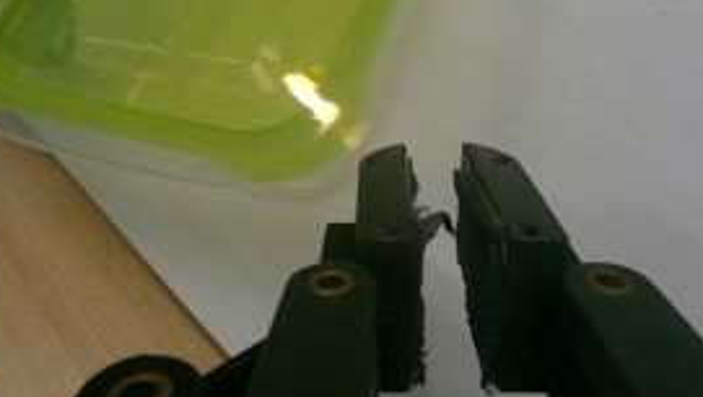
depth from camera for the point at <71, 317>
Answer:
Approx. 179 mm
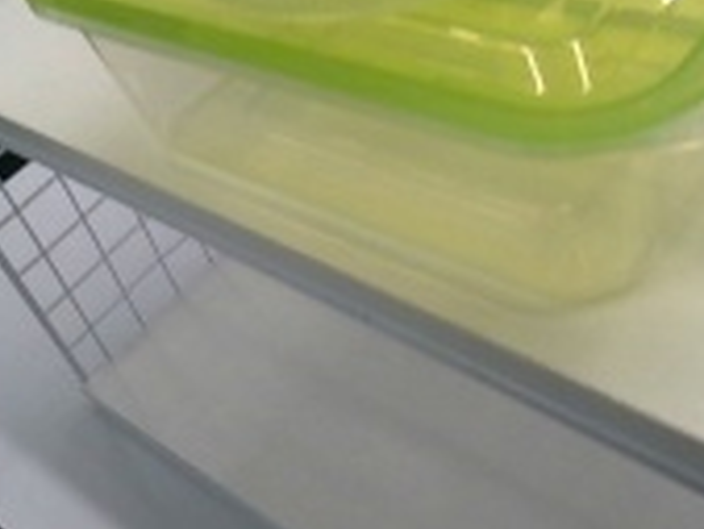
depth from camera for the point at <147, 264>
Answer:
Approx. 499 mm
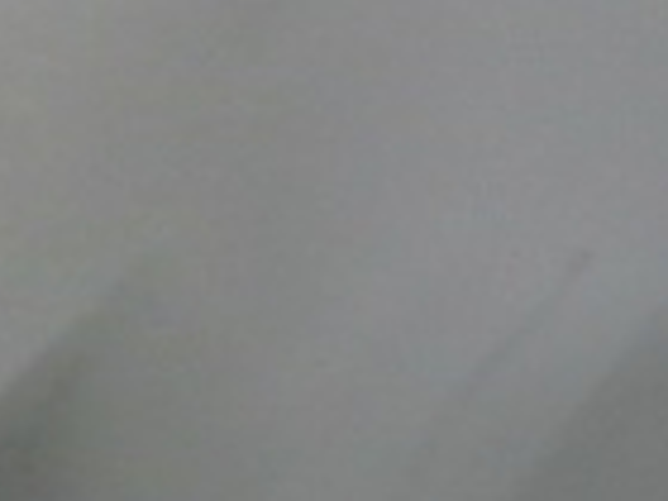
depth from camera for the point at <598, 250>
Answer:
Approx. 119 mm
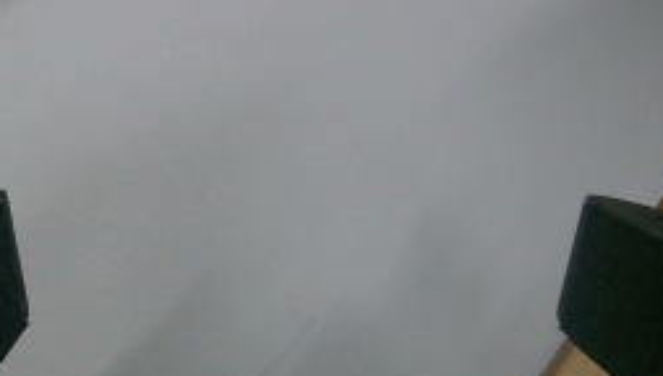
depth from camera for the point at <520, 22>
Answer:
Approx. 193 mm
